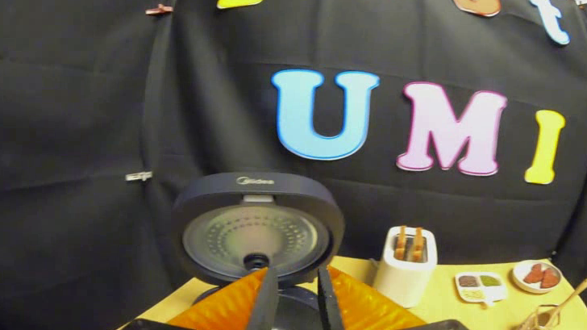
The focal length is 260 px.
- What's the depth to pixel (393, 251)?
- 54.3 centimetres
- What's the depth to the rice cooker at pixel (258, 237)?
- 34.4 centimetres
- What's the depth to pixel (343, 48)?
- 73.3 centimetres
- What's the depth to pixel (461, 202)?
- 71.5 centimetres
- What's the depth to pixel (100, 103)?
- 65.8 centimetres
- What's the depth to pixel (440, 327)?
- 6.6 centimetres
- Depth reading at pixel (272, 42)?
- 78.3 centimetres
